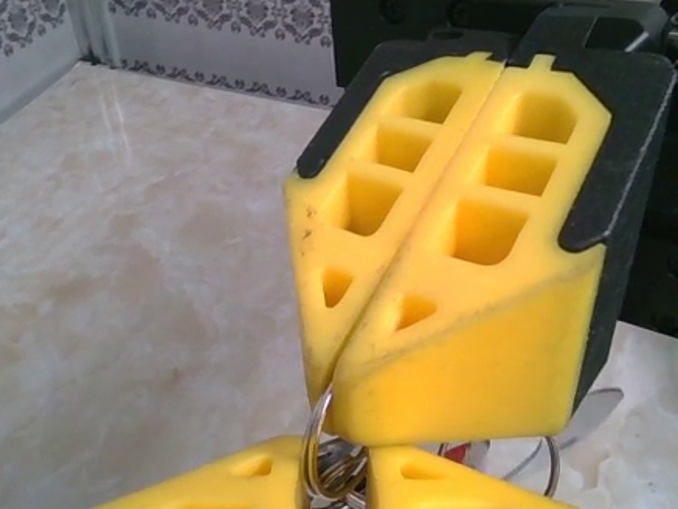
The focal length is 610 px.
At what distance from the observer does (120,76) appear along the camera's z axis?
751mm

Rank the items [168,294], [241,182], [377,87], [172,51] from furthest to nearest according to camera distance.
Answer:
1. [172,51]
2. [241,182]
3. [168,294]
4. [377,87]

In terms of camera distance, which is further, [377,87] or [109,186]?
[109,186]

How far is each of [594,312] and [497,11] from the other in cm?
6.7

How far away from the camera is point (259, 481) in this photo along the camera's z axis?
7.6cm

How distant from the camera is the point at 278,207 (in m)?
0.58

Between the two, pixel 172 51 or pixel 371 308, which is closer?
pixel 371 308

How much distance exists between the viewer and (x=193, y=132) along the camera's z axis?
0.67m

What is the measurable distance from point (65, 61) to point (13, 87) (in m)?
0.10

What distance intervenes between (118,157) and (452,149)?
23.43 inches

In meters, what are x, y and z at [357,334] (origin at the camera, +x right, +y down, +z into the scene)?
(0.002, 0.010, 0.080)

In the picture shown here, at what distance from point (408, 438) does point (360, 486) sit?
0.035 feet

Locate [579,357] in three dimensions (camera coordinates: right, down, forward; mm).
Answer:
(34, 15, 87)

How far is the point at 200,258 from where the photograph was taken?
0.53 meters

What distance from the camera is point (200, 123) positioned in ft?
2.23

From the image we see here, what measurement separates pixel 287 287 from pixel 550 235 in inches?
17.01

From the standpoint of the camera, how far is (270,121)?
68.6 cm

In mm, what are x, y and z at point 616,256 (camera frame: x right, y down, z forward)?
(40, 0, 88)

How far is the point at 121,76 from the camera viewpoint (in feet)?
2.46

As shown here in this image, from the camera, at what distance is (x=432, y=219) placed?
0.288 ft

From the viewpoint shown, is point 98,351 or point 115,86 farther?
point 115,86

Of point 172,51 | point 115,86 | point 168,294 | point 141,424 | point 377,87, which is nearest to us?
point 377,87
